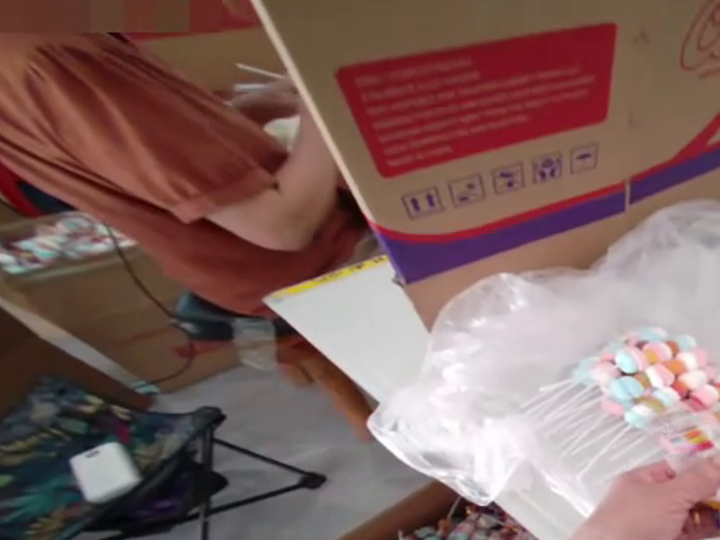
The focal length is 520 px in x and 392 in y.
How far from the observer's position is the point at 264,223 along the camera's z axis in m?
0.92

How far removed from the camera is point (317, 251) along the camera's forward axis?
3.328 ft

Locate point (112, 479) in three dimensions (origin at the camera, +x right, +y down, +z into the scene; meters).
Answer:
(-0.380, 0.453, 1.062)

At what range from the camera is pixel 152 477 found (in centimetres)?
103.9

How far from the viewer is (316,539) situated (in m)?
1.16

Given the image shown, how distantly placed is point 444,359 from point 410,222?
0.504 feet

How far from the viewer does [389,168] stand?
0.46 metres

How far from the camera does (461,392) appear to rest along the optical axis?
46.8 centimetres

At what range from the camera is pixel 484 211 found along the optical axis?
0.52 meters

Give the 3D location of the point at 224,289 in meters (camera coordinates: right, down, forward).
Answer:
(-0.197, 0.051, 1.086)

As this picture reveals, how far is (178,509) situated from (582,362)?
762mm

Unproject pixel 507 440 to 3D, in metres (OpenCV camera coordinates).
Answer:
(0.092, 0.169, 0.403)

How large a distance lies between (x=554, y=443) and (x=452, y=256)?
0.26 metres

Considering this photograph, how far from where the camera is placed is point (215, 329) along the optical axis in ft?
3.82

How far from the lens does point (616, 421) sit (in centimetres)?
42.1
